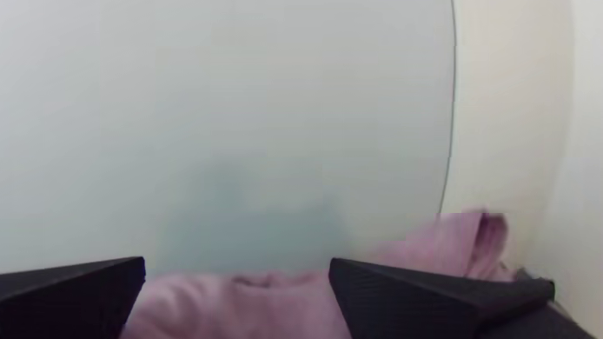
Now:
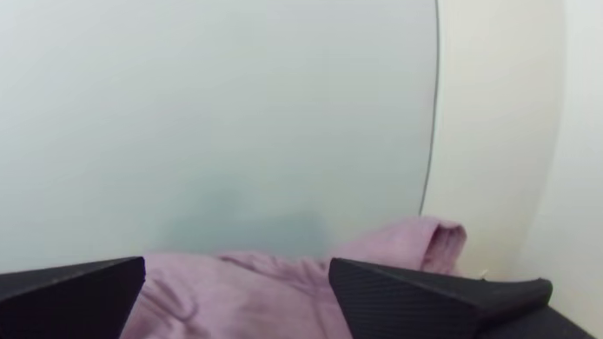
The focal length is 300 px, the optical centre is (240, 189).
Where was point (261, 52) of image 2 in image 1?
[266, 55]
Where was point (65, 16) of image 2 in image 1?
[42, 28]
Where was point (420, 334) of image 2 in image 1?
on the gripper
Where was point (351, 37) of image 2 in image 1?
[364, 34]
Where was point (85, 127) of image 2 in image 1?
[73, 150]
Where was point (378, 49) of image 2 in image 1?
[393, 46]
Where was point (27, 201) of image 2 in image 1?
[19, 231]
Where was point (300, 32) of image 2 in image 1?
[308, 30]
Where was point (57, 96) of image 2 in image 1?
[40, 118]
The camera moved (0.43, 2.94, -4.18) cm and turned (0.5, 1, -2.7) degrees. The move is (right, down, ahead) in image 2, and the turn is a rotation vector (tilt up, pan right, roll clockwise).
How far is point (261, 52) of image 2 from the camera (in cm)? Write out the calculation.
Match in image 1: (266, 55)
Lens distortion: too large to triangulate
Depth: about 36.0 cm
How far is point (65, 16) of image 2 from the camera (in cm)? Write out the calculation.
Match in image 1: (42, 28)
Lens distortion: too large to triangulate
Depth: about 27.7 cm
